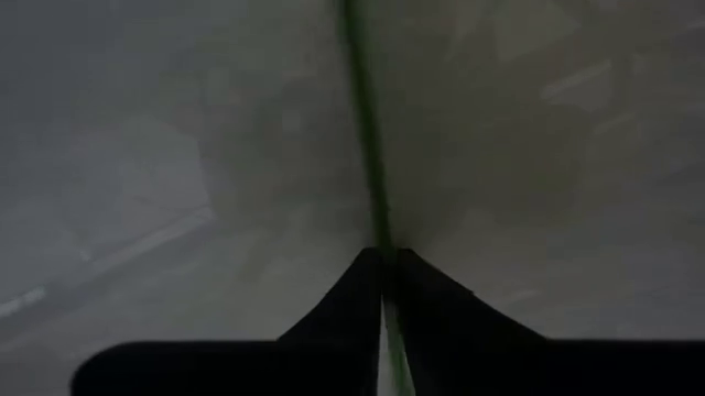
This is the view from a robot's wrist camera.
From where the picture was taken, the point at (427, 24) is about 9 centimetres away.
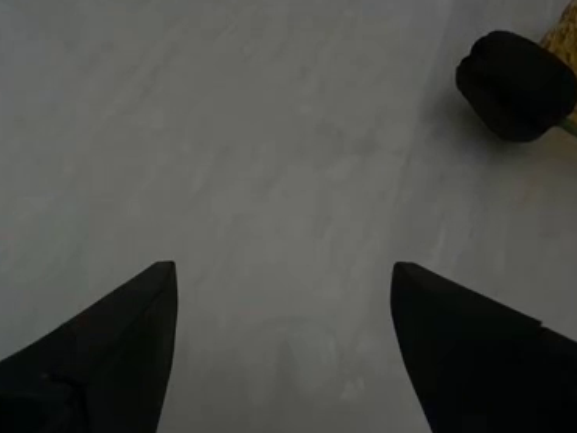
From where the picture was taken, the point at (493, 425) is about 8 centimetres away.
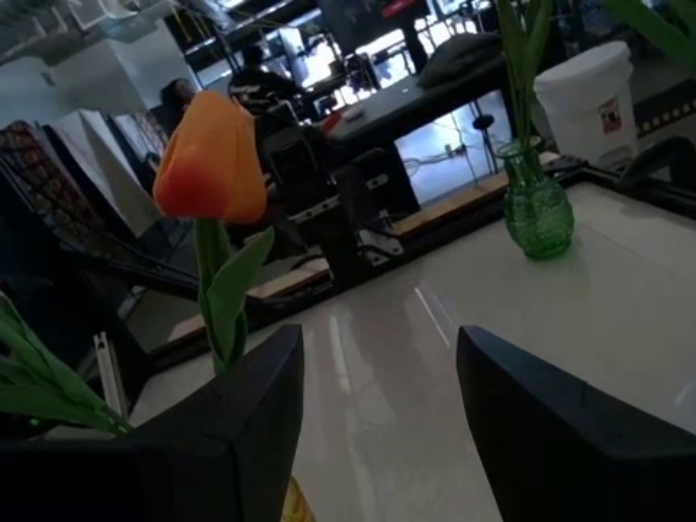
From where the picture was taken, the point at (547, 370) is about 8 centimetres away.
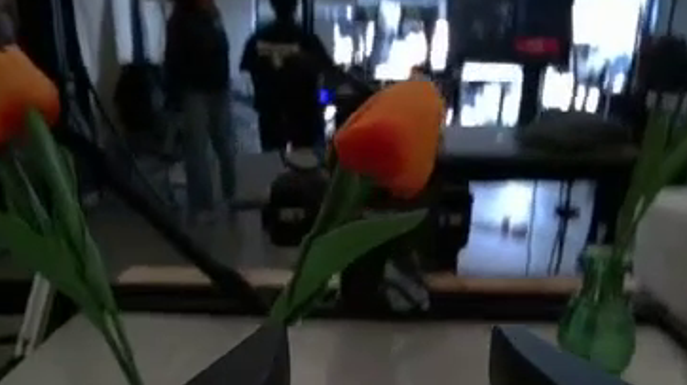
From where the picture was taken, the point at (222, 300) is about 77 centimetres away.
